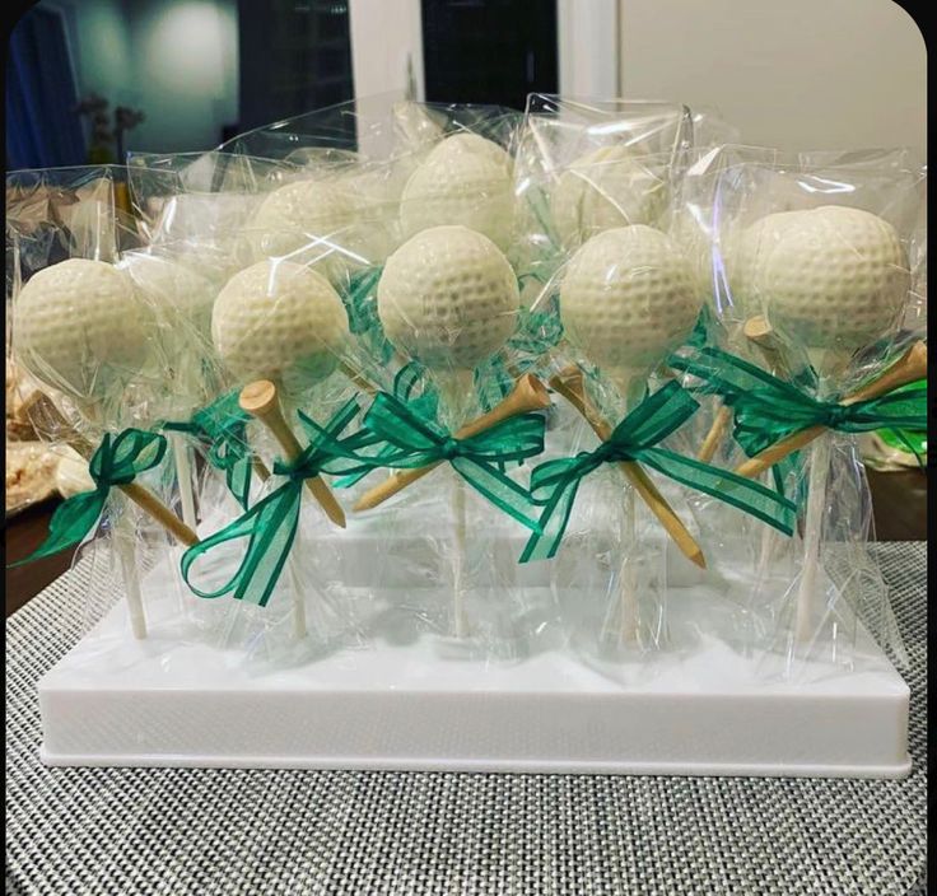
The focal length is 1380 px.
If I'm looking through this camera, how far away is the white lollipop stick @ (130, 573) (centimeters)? Measured from the camera, the white lollipop stick @ (130, 573) is 43.3 cm away.
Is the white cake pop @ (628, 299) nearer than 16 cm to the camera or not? No.
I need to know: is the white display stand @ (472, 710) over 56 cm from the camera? No.
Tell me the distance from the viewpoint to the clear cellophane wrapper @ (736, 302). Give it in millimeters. The distance between the lens and the clear cellophane wrapper @ (736, 302) is 410 mm.
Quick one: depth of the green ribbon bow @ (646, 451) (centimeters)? Seen from the camera, the green ribbon bow @ (646, 451) lies at a depth of 40.0 cm.
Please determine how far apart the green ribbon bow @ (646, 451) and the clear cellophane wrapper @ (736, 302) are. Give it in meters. As the crow flies, the green ribbon bow @ (646, 451) to the clear cellophane wrapper @ (736, 302) is 0.053 m.
